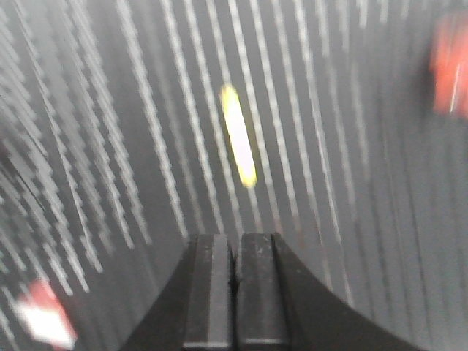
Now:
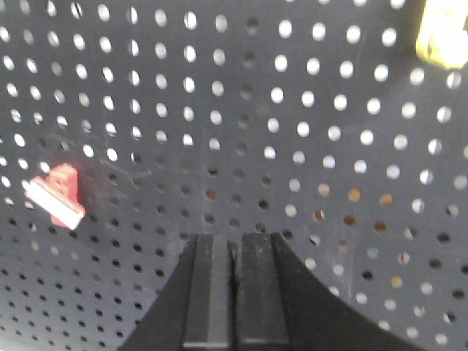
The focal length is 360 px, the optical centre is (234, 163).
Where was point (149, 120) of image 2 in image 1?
[90, 219]
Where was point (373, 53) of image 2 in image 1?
[210, 132]
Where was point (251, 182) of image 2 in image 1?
[173, 233]
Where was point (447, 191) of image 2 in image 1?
[287, 193]
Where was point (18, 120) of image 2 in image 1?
out of view
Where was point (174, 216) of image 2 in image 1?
[131, 277]
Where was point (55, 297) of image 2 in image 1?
out of view
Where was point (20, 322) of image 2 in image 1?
out of view
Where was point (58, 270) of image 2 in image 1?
out of view
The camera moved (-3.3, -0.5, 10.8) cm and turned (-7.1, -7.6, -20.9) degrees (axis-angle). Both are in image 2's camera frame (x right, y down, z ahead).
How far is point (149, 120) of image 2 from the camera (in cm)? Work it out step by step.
In image 1: (90, 219)
Lens distortion: small
Corrected for the turn = (90, 219) rotated by (7.1, 7.6, 20.9) degrees = (140, 129)
Parallax in x = 140 − 149 = -9 px, too small to triangulate
Estimated depth ≈ 21.4 cm
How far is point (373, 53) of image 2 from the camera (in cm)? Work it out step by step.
In image 1: (210, 132)
Lens distortion: small
Corrected for the turn = (210, 132) rotated by (7.1, 7.6, 20.9) degrees = (278, 89)
Parallax in x = 278 − 373 = -95 px
Pixels from centre = 278 − 234 = 44 px
Depth = (focal length × move right − pixels from centre × move ahead) ÷ parallax = (360 × (-3.3) − 44 × 10.8) ÷ (-95) = (-1188 − 475.2) ÷ (-95) = -1663.2 ÷ (-95) = 17.5 cm
